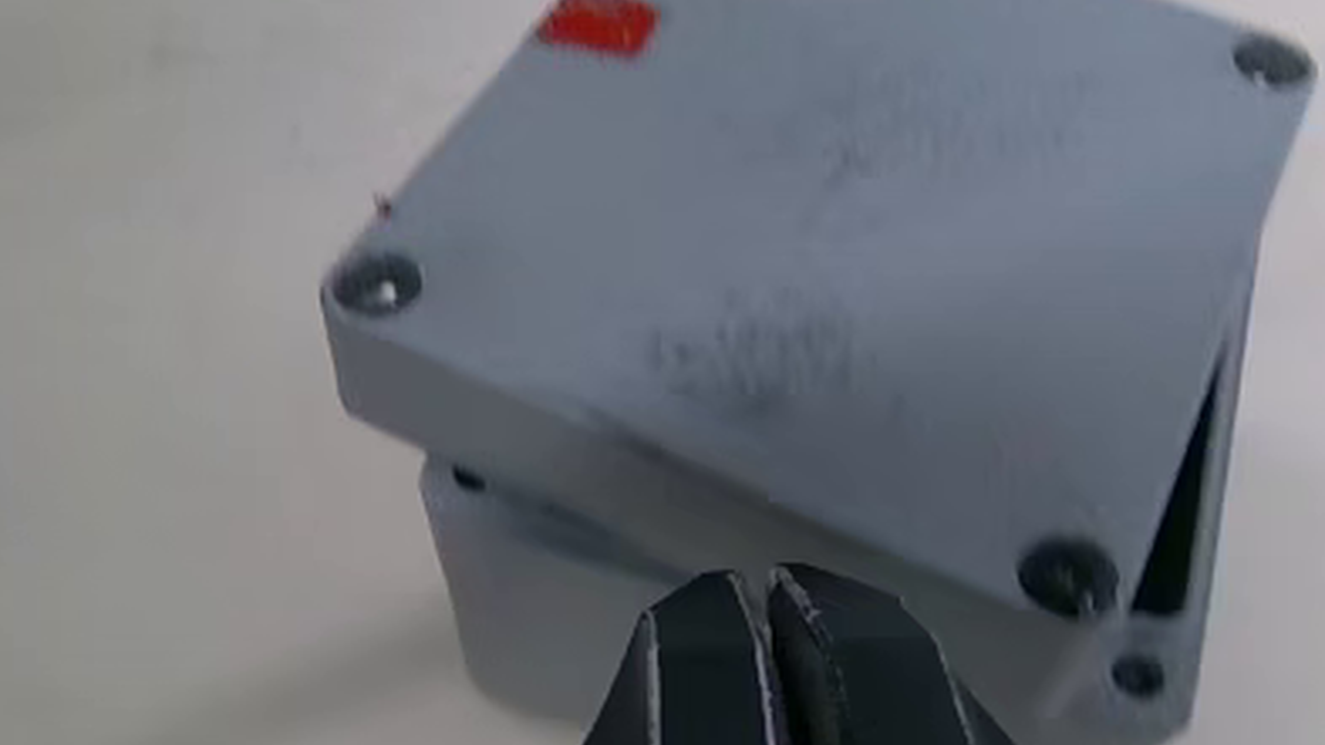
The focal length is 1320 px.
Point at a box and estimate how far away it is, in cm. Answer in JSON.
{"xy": [1100, 638], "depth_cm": 9.4}
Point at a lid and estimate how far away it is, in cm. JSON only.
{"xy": [831, 254], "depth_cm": 11.0}
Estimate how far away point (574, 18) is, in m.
0.126
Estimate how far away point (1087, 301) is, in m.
0.108
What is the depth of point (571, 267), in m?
0.109
